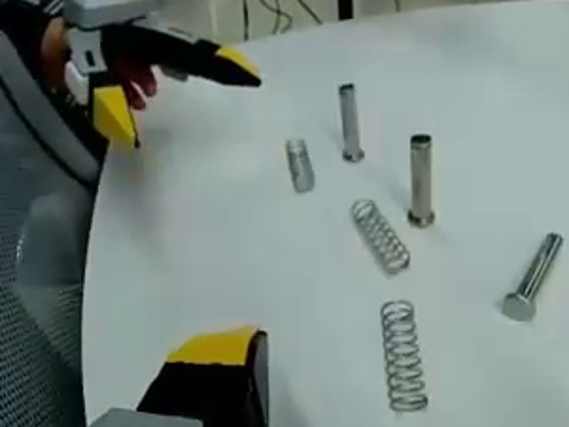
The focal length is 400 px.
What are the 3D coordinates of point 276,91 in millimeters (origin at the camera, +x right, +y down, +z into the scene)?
(-13, -135, 441)

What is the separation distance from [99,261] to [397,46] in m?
0.457

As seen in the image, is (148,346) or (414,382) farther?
(148,346)

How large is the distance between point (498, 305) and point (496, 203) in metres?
0.085

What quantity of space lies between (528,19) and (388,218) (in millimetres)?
589

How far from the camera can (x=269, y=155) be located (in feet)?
1.098

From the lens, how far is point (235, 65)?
311 millimetres

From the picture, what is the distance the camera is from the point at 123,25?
0.285 meters

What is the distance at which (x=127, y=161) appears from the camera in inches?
14.97

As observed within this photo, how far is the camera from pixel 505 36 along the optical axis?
0.494 metres

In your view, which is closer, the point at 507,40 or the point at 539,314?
the point at 539,314

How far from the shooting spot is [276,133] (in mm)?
363

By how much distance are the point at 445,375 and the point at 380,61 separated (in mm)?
411

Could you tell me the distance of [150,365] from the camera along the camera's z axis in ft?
0.652

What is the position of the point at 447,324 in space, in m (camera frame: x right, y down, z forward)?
(0.075, 0.056, 0.178)

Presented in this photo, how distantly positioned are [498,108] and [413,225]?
186 mm

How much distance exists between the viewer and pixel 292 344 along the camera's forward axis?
0.631 ft

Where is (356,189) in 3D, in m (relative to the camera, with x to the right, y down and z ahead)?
(0.050, -0.017, 0.276)

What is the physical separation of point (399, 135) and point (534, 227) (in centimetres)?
14.8

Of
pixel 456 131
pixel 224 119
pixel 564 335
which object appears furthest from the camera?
pixel 224 119

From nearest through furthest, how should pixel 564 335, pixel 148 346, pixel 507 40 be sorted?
pixel 564 335, pixel 148 346, pixel 507 40

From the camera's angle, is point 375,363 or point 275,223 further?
point 275,223

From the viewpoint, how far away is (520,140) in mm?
281
